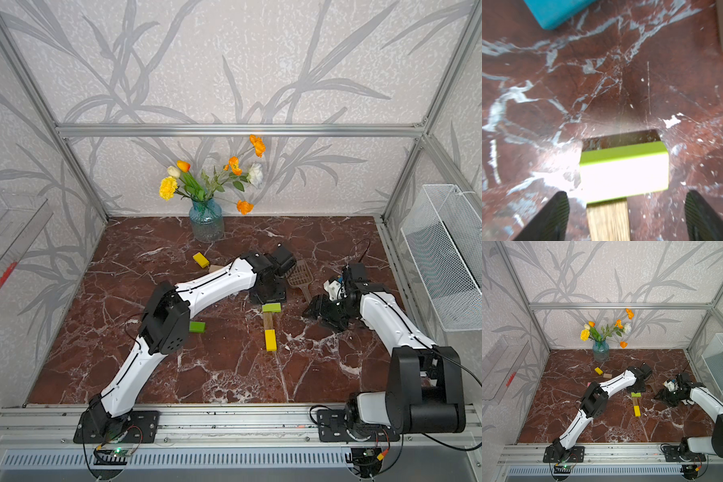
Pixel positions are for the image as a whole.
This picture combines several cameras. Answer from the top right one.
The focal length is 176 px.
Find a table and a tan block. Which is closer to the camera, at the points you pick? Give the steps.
Table: at (513, 67), depth ≈ 10.7 cm
Tan block: at (608, 227), depth ≈ 13.0 cm
Compare the depths: 10.7 < 13.0
Closer to the camera: table
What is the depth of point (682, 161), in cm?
14.2
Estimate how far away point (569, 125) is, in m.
0.121
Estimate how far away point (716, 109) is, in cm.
13.4
